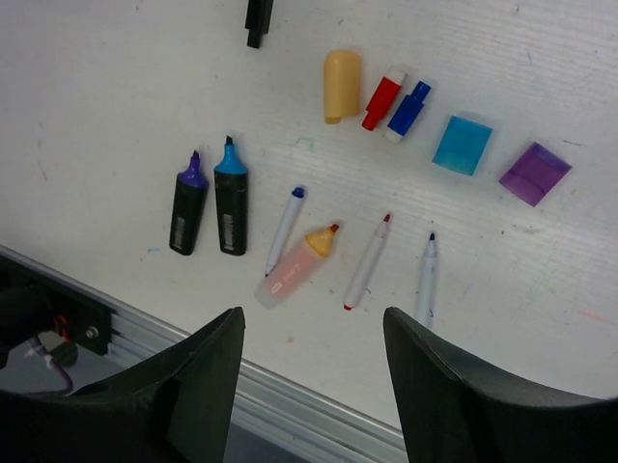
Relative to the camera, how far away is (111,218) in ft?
1.23

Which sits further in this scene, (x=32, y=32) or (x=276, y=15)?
(x=32, y=32)

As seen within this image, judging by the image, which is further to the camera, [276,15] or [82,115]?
[82,115]

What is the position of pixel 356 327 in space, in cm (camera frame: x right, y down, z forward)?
(3.4, 7.6, 31.9)

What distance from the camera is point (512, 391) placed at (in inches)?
2.75

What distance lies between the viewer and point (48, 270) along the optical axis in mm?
440

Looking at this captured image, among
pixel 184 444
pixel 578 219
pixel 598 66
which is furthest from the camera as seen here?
pixel 578 219

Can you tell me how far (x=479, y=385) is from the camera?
0.07m

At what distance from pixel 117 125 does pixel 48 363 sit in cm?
36.1

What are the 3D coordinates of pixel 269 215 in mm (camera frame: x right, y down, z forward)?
(-38, -18, 310)

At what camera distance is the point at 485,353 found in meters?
0.29

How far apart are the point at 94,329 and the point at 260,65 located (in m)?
0.36

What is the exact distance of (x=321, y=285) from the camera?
317 millimetres

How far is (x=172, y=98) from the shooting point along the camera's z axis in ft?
0.99

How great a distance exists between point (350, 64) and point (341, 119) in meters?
0.04

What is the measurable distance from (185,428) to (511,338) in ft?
0.85

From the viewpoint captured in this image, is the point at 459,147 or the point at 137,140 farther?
the point at 137,140

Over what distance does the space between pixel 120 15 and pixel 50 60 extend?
0.09 meters

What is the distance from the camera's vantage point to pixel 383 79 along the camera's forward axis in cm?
23.5

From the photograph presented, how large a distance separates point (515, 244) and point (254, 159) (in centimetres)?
19.8

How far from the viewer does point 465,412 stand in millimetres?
73

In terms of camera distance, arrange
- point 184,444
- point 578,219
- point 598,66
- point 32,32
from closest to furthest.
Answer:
point 184,444 → point 598,66 → point 578,219 → point 32,32

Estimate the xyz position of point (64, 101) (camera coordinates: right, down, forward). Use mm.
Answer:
(-231, -125, 343)
